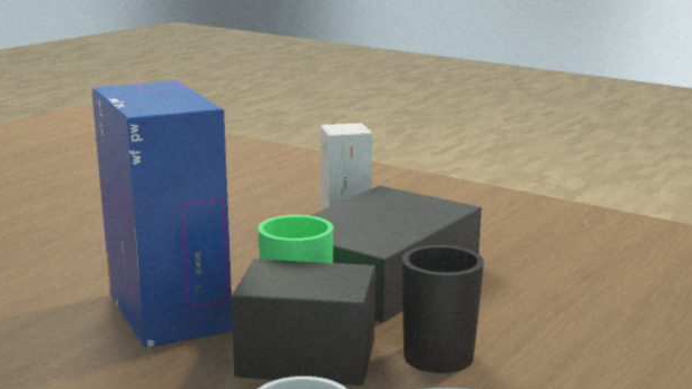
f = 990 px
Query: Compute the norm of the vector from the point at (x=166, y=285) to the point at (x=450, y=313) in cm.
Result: 17.3
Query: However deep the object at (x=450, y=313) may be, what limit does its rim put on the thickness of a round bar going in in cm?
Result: 4.1
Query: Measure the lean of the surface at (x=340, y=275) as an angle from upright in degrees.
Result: 90
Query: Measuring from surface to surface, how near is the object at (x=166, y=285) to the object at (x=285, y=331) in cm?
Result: 1.6
